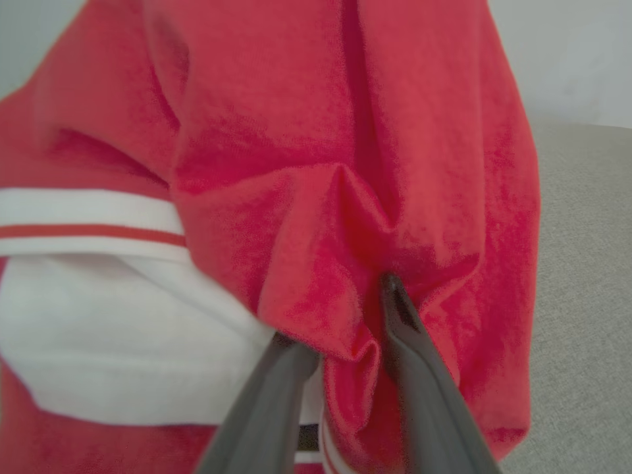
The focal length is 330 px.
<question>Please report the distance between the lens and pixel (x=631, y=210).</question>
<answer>22 cm</answer>
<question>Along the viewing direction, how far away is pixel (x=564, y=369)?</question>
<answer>14 cm</answer>
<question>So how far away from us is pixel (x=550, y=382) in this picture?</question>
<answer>14 cm</answer>
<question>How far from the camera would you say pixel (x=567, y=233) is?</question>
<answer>19 cm</answer>
